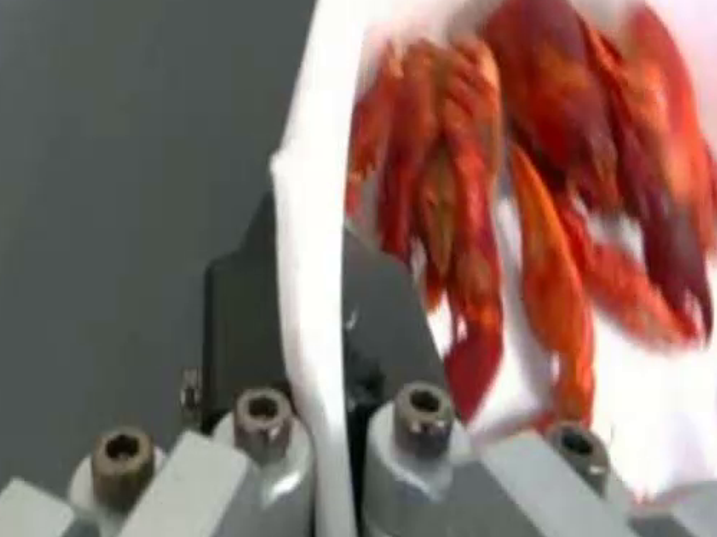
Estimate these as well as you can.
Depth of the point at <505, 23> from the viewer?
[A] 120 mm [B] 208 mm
B
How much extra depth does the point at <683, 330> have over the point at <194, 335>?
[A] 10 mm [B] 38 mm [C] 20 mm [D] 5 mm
B
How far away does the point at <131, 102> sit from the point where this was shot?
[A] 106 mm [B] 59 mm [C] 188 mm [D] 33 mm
C
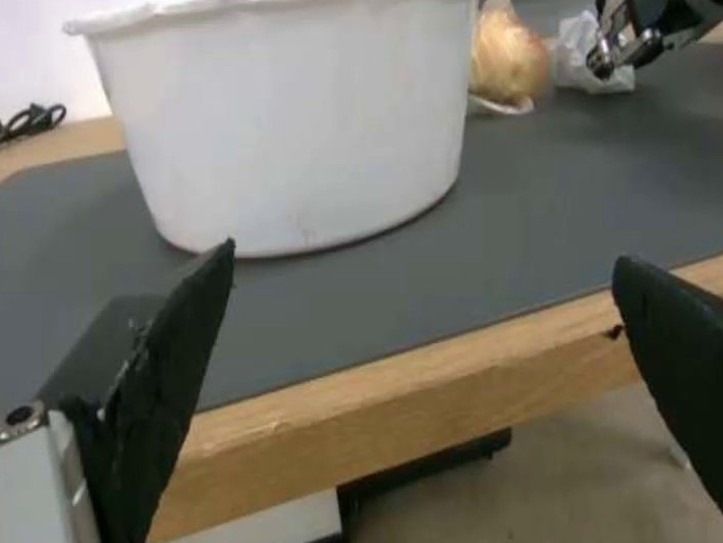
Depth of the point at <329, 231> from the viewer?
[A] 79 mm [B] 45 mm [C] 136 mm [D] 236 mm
D
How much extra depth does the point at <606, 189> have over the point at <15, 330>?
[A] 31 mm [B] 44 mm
B
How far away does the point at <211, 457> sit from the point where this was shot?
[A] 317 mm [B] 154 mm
B
